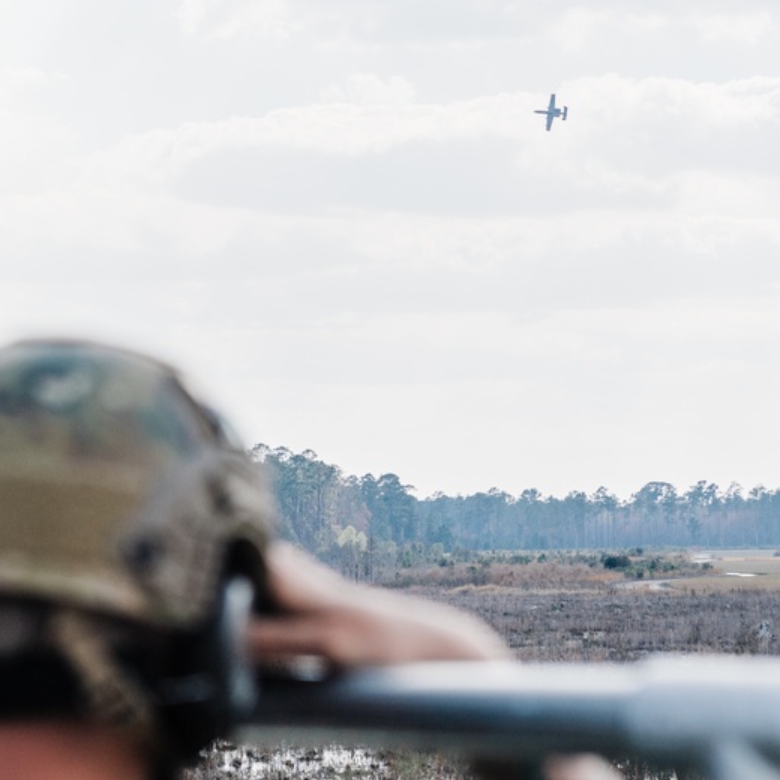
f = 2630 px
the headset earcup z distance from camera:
1.43 m.
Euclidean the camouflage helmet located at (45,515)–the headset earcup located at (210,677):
0.13 m.
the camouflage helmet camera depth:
1.40 m.
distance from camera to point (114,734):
1.44 m.
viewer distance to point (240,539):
1.47 m.
